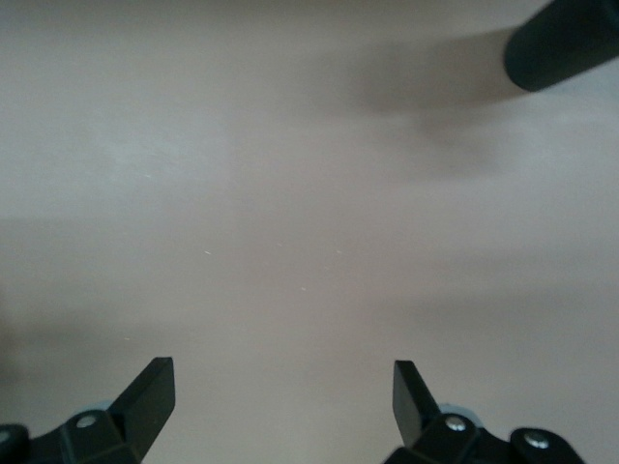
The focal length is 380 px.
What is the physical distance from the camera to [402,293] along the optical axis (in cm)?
57.5

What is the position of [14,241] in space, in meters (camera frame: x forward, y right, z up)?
(0.576, -0.463, -0.012)

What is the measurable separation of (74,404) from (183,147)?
1.512ft

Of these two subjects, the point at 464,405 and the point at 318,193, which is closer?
the point at 318,193

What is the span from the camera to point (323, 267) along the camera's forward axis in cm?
57.1

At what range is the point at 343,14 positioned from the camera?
0.523 m

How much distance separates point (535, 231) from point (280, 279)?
39.1 centimetres

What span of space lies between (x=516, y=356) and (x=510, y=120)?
1.189 feet

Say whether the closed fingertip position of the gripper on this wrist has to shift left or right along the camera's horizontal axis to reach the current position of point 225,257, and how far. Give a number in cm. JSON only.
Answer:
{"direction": "left", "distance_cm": 12.1}

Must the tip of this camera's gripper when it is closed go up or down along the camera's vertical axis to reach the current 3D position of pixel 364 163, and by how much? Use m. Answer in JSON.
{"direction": "up", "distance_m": 0.162}

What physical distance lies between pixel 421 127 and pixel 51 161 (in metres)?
0.553

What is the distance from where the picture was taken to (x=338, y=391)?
0.599 m

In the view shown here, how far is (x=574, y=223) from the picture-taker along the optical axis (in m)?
0.556

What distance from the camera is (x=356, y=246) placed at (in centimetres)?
56.6

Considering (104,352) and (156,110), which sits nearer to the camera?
(156,110)

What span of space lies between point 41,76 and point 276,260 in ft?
1.434

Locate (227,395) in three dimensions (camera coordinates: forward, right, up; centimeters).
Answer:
(60.5, -13.6, -26.4)

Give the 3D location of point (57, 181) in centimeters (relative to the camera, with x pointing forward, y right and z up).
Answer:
(56.2, -38.5, 7.9)

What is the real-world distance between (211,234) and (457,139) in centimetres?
39.2

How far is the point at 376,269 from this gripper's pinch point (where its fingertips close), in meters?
0.421

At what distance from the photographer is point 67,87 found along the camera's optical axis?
21.40 inches

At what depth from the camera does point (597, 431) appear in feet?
1.962

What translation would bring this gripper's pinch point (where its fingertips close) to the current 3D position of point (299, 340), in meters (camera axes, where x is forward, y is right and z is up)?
(0.425, -0.009, -0.109)

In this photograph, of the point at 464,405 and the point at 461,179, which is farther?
the point at 464,405

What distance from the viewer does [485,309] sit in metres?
0.575
